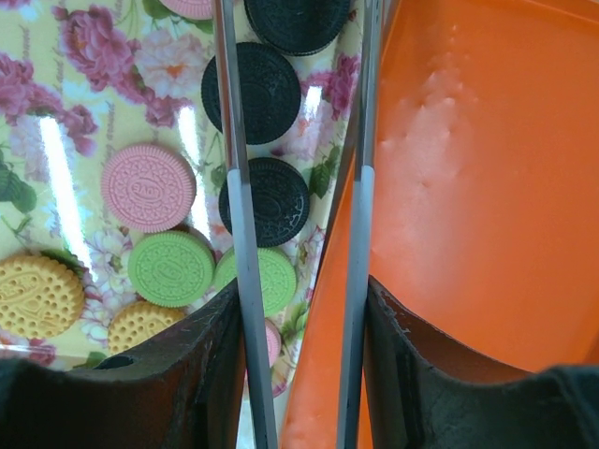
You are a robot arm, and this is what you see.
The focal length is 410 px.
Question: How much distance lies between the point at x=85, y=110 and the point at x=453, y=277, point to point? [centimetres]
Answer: 21.8

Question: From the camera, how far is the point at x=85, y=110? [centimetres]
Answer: 19.6

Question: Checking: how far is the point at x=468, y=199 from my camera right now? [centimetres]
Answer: 22.7

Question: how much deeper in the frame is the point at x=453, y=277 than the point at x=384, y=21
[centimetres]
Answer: 4.8

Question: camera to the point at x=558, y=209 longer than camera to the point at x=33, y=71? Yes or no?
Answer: yes

